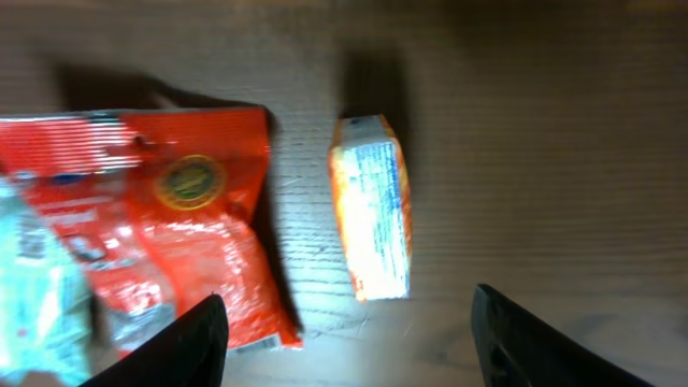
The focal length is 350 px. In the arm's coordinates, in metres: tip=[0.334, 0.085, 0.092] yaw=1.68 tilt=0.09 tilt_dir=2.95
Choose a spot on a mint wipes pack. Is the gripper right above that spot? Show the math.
Mint wipes pack: pixel (44, 286)
Going straight down, the gripper lands at: (337, 233)
Gap right in the image: about -0.157 m
Gap up in the image: about -0.046 m
Image right, in the arm's axes = (cos(yaw), sin(yaw)) = (cos(1.68), sin(1.68)) = (-0.109, 0.994)
Image up, in the arm's axes = (-sin(yaw), cos(yaw)) = (-0.994, -0.109)
Move = gap right * image right + gap up * image up = -0.157 * (-0.109, 0.994) + (-0.046) * (-0.994, -0.109) = (0.063, -0.151) m
Goal = tip + move = (0.334, 0.085) + (0.063, -0.151) = (0.397, -0.066) m
Distance to move = sqrt(0.063^2 + (-0.151)^2) = 0.164 m
Lined up (within 0.02 m)? 0.164 >= 0.02, so no
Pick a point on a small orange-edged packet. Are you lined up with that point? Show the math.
Small orange-edged packet: pixel (369, 178)
Going straight down, the gripper lands at: (337, 233)
Gap right in the image: about 0.013 m
Gap up in the image: about 0.024 m
Image right, in the arm's axes = (cos(yaw), sin(yaw)) = (cos(1.68), sin(1.68)) = (-0.109, 0.994)
Image up, in the arm's axes = (-sin(yaw), cos(yaw)) = (-0.994, -0.109)
Move = gap right * image right + gap up * image up = 0.013 * (-0.109, 0.994) + 0.024 * (-0.994, -0.109) = (-0.025, 0.010) m
Goal = tip + move = (0.334, 0.085) + (-0.025, 0.010) = (0.309, 0.095) m
Distance to move = sqrt((-0.025)^2 + 0.010^2) = 0.027 m
Lined up (within 0.02 m)? 0.027 >= 0.02, so no
